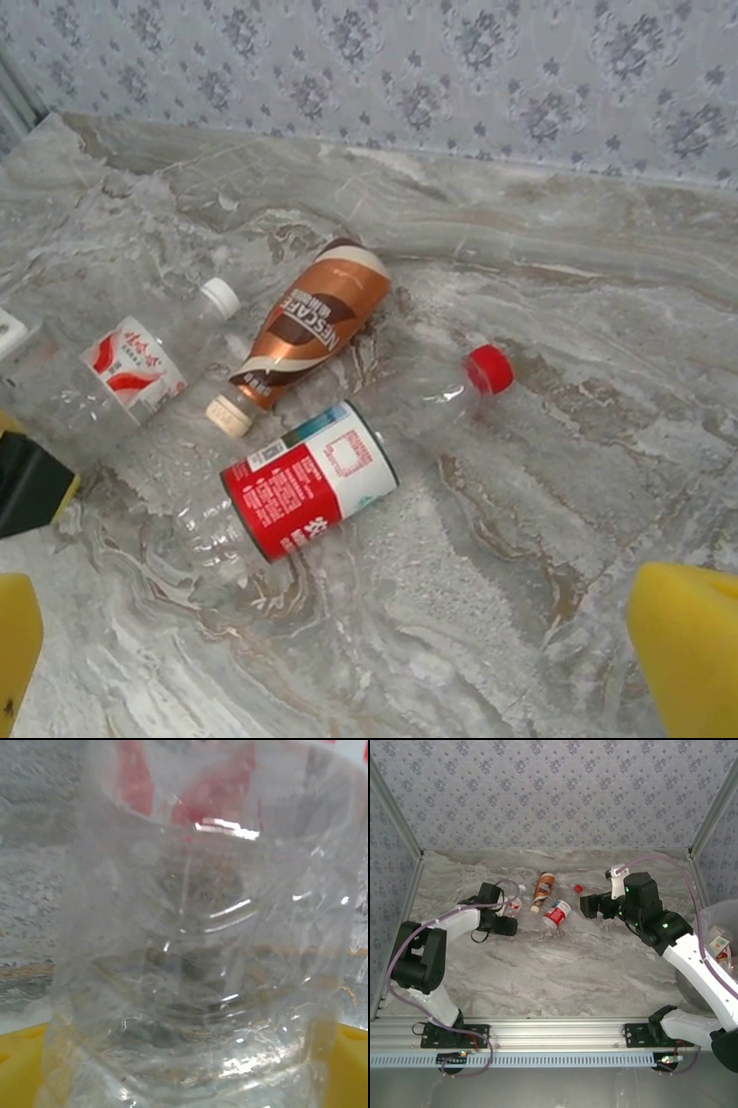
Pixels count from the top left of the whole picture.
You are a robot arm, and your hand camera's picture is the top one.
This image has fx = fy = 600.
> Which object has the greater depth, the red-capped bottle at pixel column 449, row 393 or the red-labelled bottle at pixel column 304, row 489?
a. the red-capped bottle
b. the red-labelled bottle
a
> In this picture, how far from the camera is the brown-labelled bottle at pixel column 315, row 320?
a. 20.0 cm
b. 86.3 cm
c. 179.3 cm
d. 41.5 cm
d
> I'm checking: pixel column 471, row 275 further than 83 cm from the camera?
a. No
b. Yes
a
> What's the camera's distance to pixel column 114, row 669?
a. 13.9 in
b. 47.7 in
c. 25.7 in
a
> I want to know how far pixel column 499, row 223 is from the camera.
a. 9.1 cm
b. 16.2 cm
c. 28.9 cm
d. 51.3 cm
d
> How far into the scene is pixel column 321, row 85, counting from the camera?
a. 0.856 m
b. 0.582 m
b
